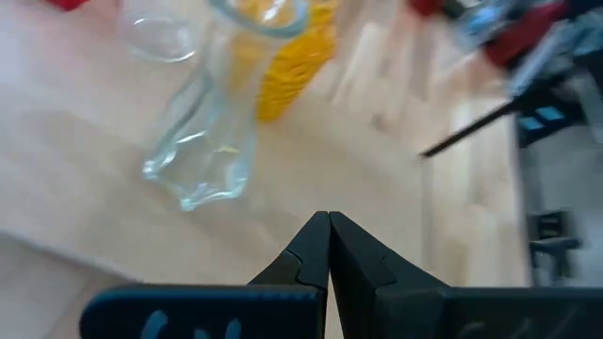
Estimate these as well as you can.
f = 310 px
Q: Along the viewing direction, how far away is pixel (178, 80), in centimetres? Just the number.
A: 22.4
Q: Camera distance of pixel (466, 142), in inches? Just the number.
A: 17.6
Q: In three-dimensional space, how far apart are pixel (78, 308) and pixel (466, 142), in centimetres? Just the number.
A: 47.6
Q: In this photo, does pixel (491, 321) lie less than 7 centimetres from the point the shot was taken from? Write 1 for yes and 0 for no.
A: 1
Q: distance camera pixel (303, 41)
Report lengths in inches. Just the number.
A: 6.9
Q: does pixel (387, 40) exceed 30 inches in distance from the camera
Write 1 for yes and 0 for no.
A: 0
